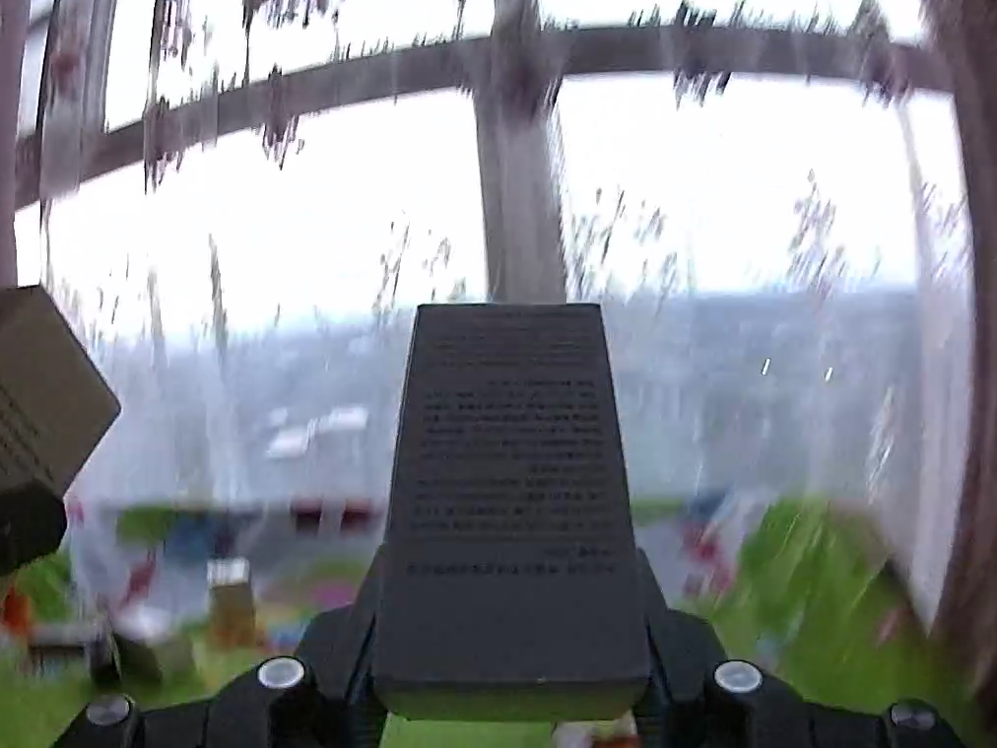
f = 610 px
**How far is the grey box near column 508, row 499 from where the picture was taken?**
0.099 m from the camera.

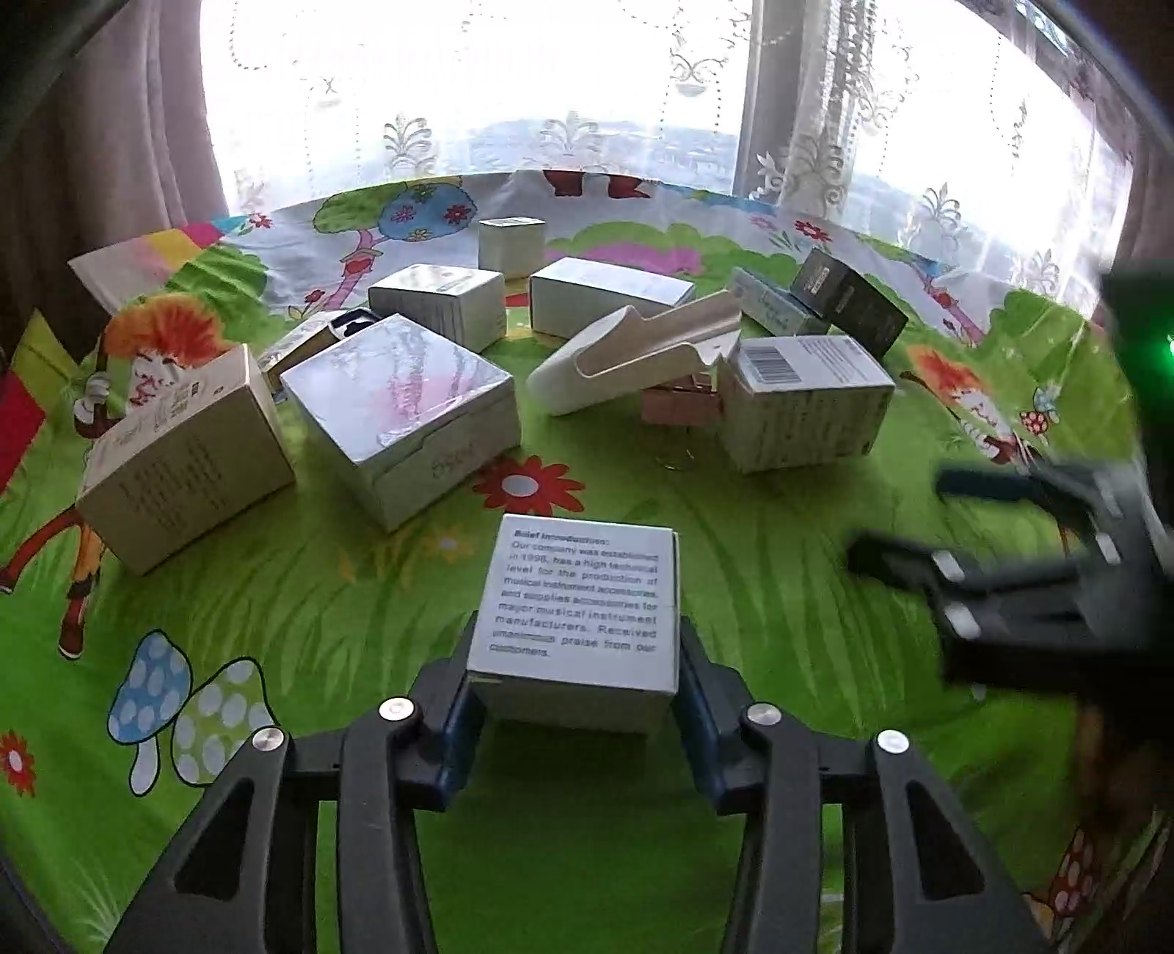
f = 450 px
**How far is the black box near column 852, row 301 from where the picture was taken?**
0.220 m from the camera.

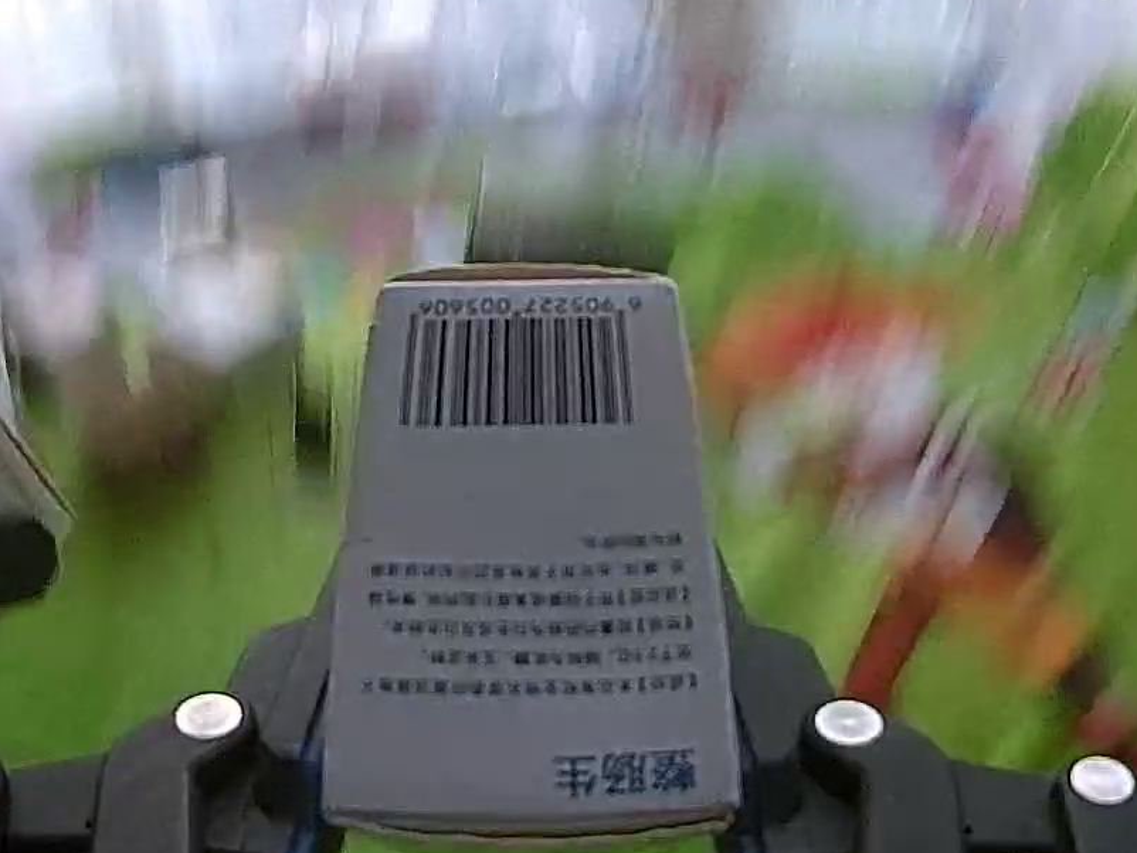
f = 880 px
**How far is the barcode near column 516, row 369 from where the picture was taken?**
0.100 m from the camera.

